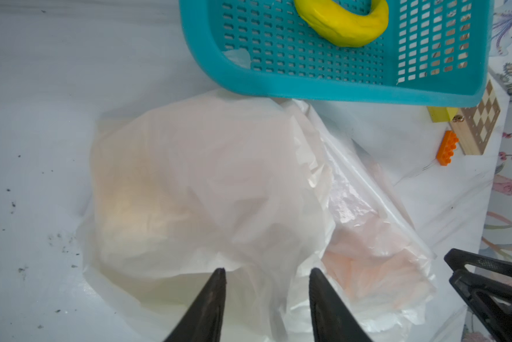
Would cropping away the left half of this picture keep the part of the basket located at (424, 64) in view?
Yes.
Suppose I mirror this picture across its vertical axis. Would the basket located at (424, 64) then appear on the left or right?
Left.
